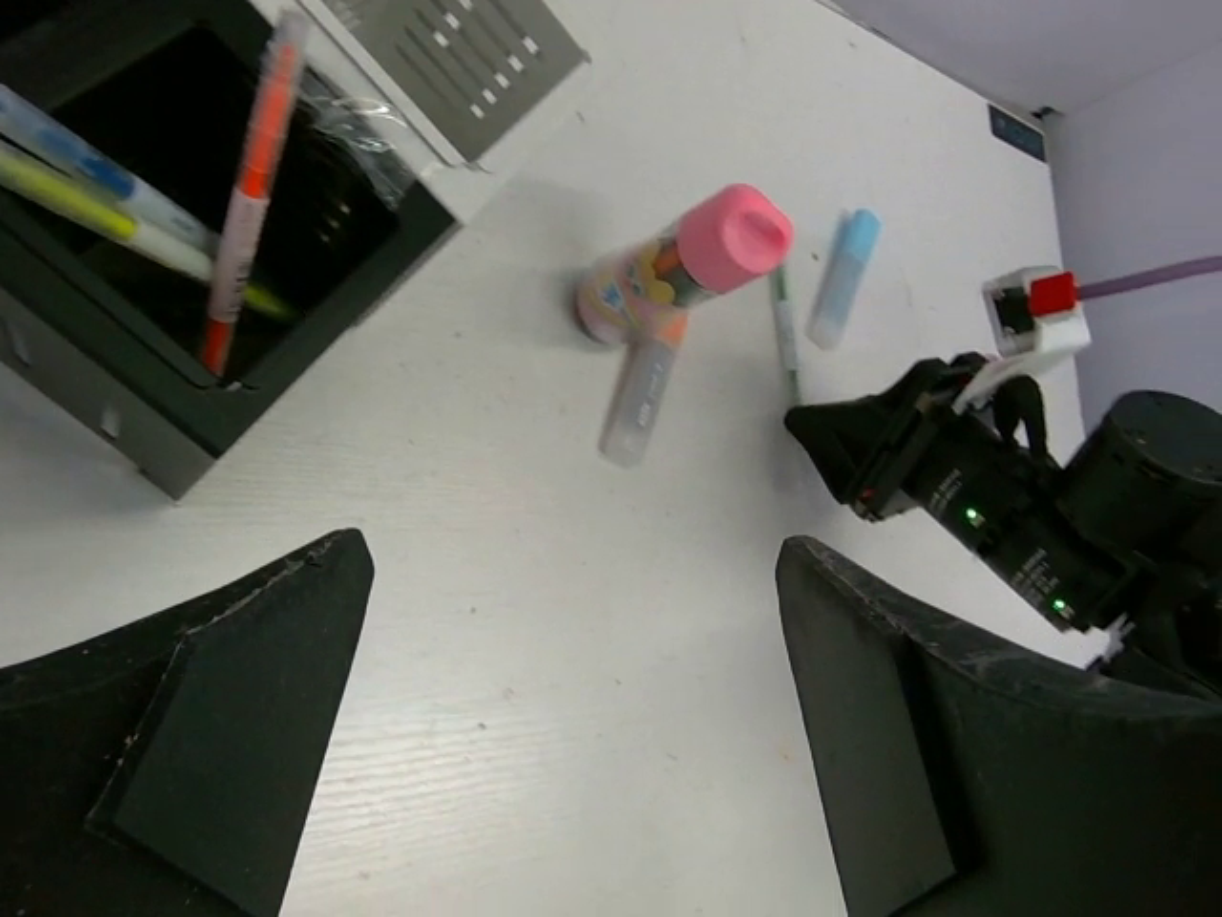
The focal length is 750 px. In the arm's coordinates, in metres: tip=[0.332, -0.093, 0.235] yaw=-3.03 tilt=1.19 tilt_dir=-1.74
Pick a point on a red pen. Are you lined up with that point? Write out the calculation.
Red pen: pixel (287, 48)
Spot straight below the gripper: (300, 590)
Offset right in the image ≈ -0.053 m
Offset up in the image ≈ 0.138 m
Image right, in the arm's axes = (cos(yaw), sin(yaw)) = (cos(-3.03), sin(-3.03)) = (-0.994, -0.111)
Image up, in the arm's axes = (-sin(yaw), cos(yaw)) = (0.111, -0.994)
Move = offset right × image right + offset up × image up = -0.053 × (-0.994, -0.111) + 0.138 × (0.111, -0.994) = (0.068, -0.131) m
New position = tip + move = (0.332, -0.093) + (0.068, -0.131) = (0.400, -0.224) m
Distance to move = √(0.068² + (-0.131)²) = 0.148 m
Lined up (within 0.02 m)? 0.148 ≥ 0.02, so no
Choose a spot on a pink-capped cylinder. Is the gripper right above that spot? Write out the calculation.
Pink-capped cylinder: pixel (732, 239)
Spot straight below the gripper: (300, 590)
Offset right in the image ≈ 0.133 m
Offset up in the image ≈ 0.149 m
Image right, in the arm's axes = (cos(yaw), sin(yaw)) = (cos(-3.03), sin(-3.03)) = (-0.994, -0.111)
Image up, in the arm's axes = (-sin(yaw), cos(yaw)) = (0.111, -0.994)
Move = offset right × image right + offset up × image up = 0.133 × (-0.994, -0.111) + 0.149 × (0.111, -0.994) = (-0.116, -0.163) m
New position = tip + move = (0.332, -0.093) + (-0.116, -0.163) = (0.216, -0.256) m
Distance to move = √((-0.116)² + (-0.163)²) = 0.200 m
Lined up (within 0.02 m)? 0.200 ≥ 0.02, so no
